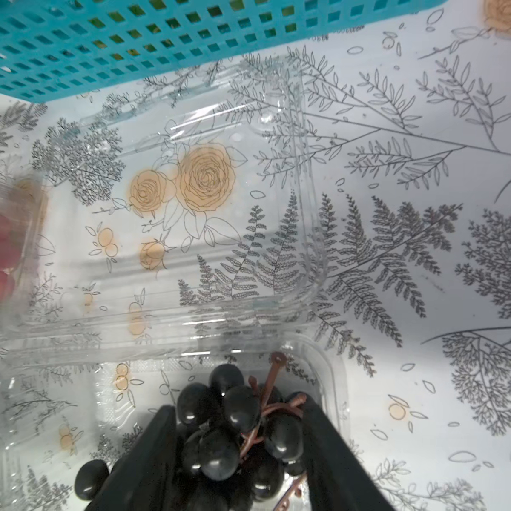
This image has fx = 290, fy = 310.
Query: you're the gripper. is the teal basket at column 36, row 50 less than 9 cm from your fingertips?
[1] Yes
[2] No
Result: 2
